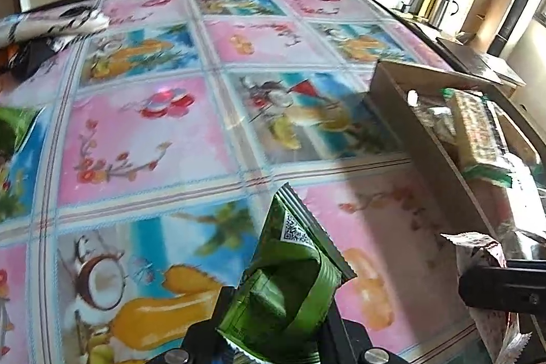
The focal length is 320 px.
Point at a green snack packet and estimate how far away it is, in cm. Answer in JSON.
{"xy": [279, 306], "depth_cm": 9.5}
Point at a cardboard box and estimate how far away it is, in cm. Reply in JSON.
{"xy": [391, 82], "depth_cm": 26.3}
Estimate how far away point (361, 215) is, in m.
0.215
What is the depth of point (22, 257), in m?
0.153
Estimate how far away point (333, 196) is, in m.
0.220
